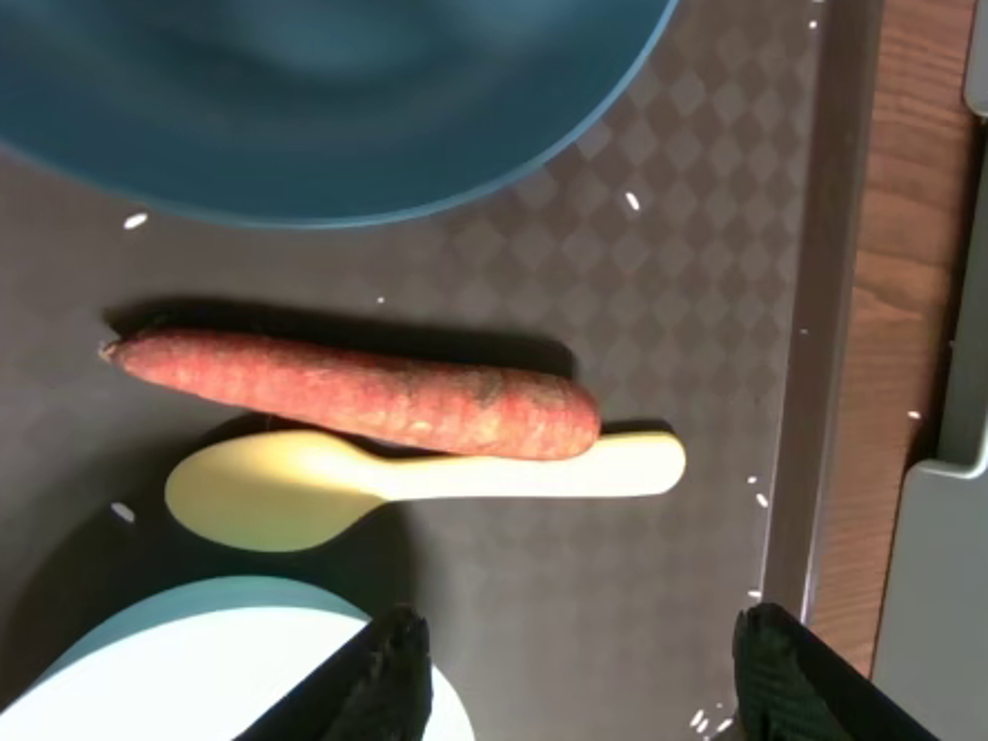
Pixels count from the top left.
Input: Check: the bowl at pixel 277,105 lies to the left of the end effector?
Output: yes
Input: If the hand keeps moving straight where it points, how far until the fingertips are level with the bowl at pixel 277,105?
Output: 118 millimeters
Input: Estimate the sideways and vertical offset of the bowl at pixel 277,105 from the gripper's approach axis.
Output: left by 73 millimeters, up by 57 millimeters
